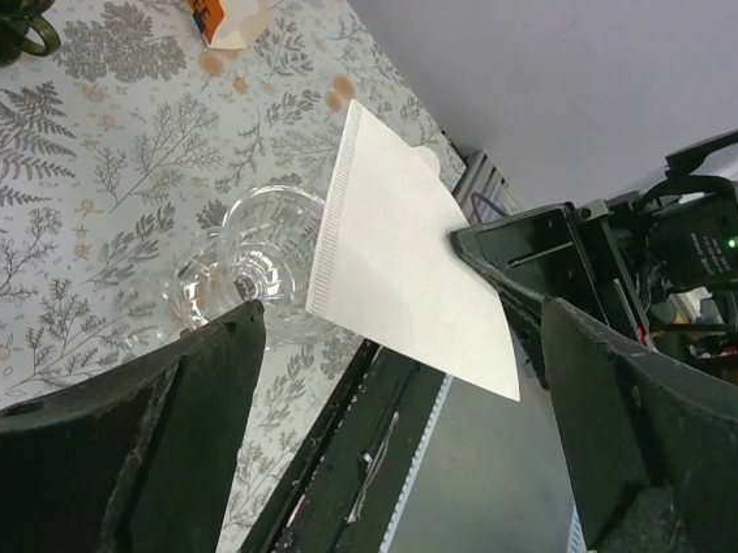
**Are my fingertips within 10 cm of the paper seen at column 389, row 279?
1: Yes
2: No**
1

